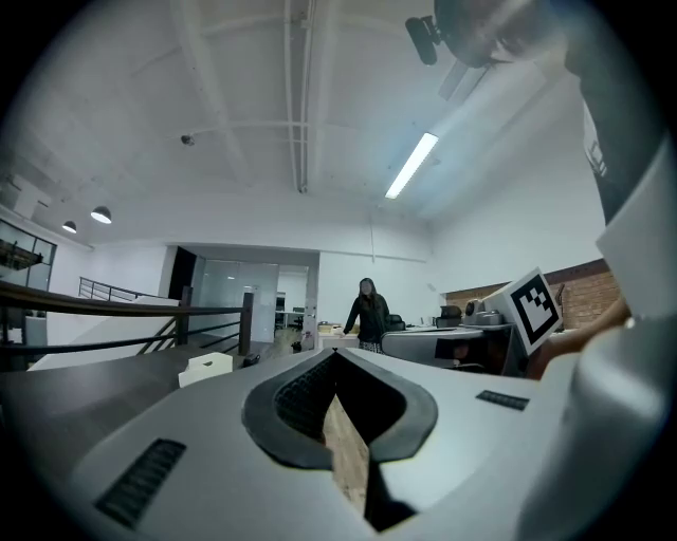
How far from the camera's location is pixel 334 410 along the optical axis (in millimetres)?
1519

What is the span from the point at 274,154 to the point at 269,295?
3773 mm

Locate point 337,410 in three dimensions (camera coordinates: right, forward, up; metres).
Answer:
(0.041, 1.515, -1.649)

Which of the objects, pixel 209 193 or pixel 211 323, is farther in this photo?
pixel 211 323

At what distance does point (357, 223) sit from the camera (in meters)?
3.232

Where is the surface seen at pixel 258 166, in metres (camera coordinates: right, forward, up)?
(-1.501, 2.658, 2.068)

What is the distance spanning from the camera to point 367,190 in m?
3.119

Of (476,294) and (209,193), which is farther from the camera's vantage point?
(209,193)

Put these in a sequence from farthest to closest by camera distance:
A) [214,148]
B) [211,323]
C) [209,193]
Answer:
[211,323]
[209,193]
[214,148]

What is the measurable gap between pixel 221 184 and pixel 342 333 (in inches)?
157.58

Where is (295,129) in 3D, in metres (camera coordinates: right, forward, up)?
(-0.560, 1.825, 2.045)

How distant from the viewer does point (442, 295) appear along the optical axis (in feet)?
10.140

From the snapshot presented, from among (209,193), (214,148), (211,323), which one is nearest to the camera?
(214,148)

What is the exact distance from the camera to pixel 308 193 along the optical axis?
3178 mm

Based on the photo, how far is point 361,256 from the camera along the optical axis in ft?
10.232

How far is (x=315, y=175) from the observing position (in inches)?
105.52

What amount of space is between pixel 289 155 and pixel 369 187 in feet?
5.518

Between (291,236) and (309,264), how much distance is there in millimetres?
1946

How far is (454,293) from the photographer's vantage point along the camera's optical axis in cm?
282.9

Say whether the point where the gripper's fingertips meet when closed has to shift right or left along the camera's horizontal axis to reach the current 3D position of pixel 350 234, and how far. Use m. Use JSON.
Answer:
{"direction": "right", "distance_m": 0.318}

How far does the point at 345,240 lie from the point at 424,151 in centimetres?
201.0

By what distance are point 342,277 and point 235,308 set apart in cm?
191.6

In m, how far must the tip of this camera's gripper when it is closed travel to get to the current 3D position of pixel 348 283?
2.882

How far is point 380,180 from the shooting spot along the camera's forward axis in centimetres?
279.1

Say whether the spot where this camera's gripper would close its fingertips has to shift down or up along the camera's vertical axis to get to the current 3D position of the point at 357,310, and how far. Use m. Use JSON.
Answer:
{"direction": "down", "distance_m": 0.517}

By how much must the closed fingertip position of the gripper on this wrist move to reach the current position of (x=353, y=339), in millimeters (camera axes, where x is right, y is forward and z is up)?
(270, 2067, -947)

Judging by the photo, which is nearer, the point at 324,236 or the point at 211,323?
the point at 324,236
